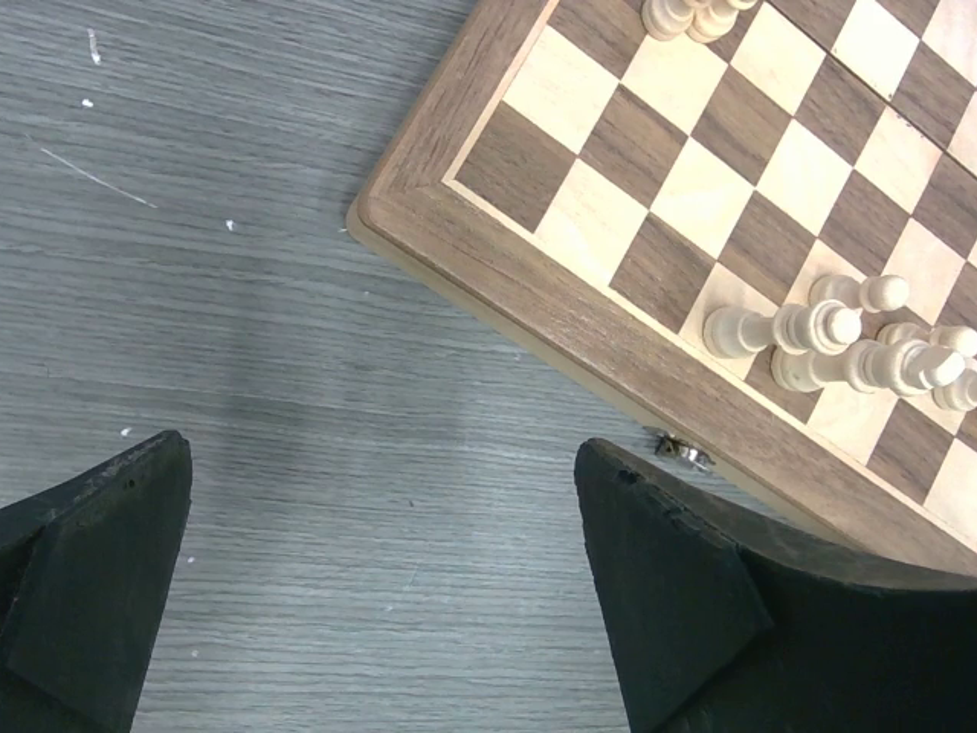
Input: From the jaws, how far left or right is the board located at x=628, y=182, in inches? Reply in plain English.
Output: My estimate is 3 inches right.
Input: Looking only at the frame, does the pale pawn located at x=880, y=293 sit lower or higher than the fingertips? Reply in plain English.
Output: The pale pawn located at x=880, y=293 is higher in the frame.
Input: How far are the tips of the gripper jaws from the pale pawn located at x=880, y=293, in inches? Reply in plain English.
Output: 7 inches.
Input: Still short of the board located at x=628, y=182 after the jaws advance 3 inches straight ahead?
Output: yes
